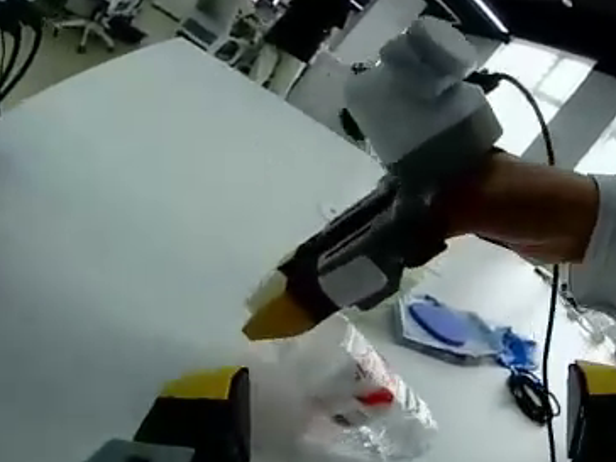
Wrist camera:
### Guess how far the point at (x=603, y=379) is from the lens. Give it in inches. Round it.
Approximately 3 in.

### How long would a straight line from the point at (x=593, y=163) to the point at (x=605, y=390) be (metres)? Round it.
Somewhere around 3.27 m.

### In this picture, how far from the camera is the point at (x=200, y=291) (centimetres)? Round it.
30 cm or so.

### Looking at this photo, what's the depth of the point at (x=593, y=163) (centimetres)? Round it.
Somewhere near 229 cm.

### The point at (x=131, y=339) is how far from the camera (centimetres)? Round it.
22 cm.

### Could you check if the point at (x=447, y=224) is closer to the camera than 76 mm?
no

